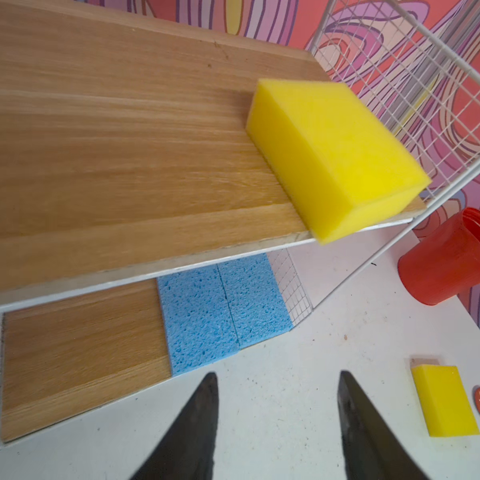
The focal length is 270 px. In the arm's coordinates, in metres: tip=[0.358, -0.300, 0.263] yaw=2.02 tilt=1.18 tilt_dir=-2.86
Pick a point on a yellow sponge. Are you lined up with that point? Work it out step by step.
Yellow sponge: at (331, 153)
Where the gripper would land if lowered straight down: (275, 390)
Offset right in the image ≈ 0.015 m
Offset up in the image ≈ 0.091 m
Image right, in the arm's axes = (cos(yaw), sin(yaw)) = (cos(2.02), sin(2.02)) = (-0.434, 0.901)
Image up, in the arm's axes = (-sin(yaw), cos(yaw)) = (-0.901, -0.434)
Move = offset right · image right + offset up · image up = 0.015 · (-0.434, 0.901) + 0.091 · (-0.901, -0.434) = (-0.089, -0.026) m
Goal = tip + move = (0.358, -0.300) + (-0.089, -0.026) = (0.269, -0.326) m
Length of the move = √((-0.089)² + (-0.026)²) = 0.093 m
Lined up (within 0.02 m)? 0.093 ≥ 0.02, so no
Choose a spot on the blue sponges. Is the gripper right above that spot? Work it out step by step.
Blue sponges: at (194, 320)
Where the gripper would land if lowered straight down: (275, 390)
Offset right in the image ≈ -0.011 m
Offset up in the image ≈ 0.108 m
Image right, in the arm's axes = (cos(yaw), sin(yaw)) = (cos(2.02), sin(2.02)) = (-0.434, 0.901)
Image up, in the arm's axes = (-sin(yaw), cos(yaw)) = (-0.901, -0.434)
Move = offset right · image right + offset up · image up = -0.011 · (-0.434, 0.901) + 0.108 · (-0.901, -0.434) = (-0.093, -0.057) m
Goal = tip + move = (0.358, -0.300) + (-0.093, -0.057) = (0.265, -0.357) m
Length of the move = √((-0.093)² + (-0.057)²) = 0.109 m
Lined up (within 0.02 m)? 0.109 ≥ 0.02, so no
